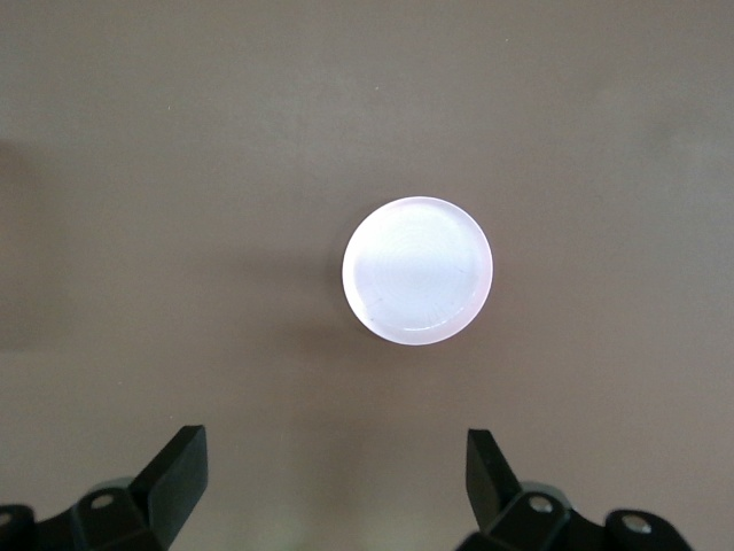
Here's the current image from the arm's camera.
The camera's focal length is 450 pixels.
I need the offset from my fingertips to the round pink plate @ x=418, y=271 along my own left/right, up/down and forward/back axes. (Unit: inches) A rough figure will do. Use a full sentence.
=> Relative to the jaws and in their own frame, the round pink plate @ x=418, y=271 is 3 in right, 1 in up and 16 in forward.
